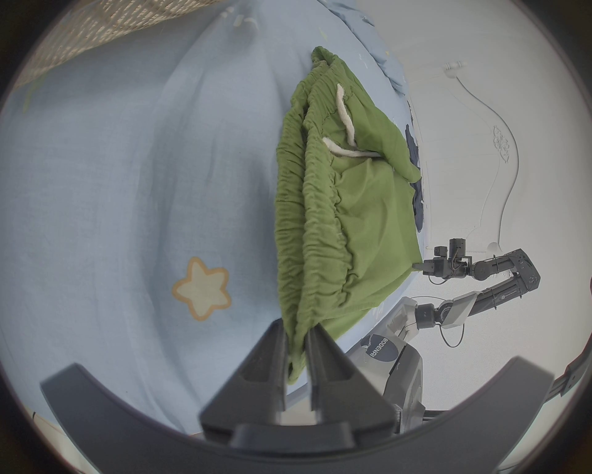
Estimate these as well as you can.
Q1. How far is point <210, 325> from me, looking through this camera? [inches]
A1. about 3.4 inches

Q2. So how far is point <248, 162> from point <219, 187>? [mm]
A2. about 28 millimetres

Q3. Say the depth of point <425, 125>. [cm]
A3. about 72.2 centimetres

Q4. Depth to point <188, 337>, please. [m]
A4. about 0.077 metres

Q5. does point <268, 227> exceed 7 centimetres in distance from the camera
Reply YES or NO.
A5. YES

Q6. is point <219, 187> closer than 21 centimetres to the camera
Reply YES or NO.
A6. YES

